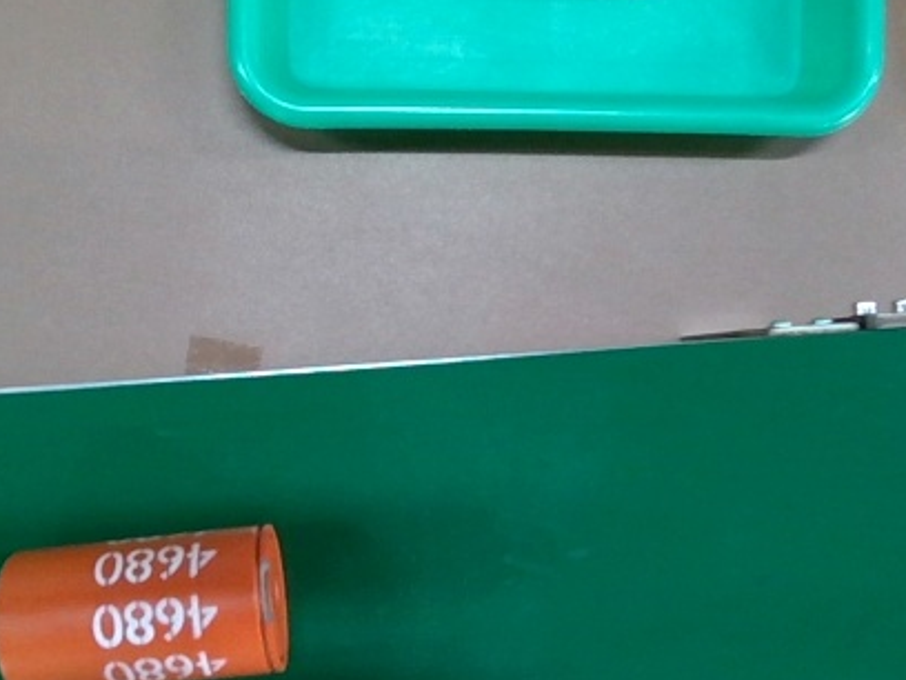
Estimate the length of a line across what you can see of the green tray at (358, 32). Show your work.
Physical size ≈ 25.1 cm
Opposite edges: (232, 1), (882, 1)
Size in the image = 882 − 232 = 650 px
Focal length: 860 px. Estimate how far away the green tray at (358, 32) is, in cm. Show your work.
Depth = focal length × physical size / size in the image = 860 × 25.1 / 650 = 33.2 cm
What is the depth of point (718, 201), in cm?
35.6
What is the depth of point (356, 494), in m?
0.283
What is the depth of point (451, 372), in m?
0.282
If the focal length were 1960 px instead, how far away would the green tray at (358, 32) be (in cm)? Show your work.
Depth = focal length × physical size / size in the image = 1960 × 25.1 / 650 = 75.7 cm
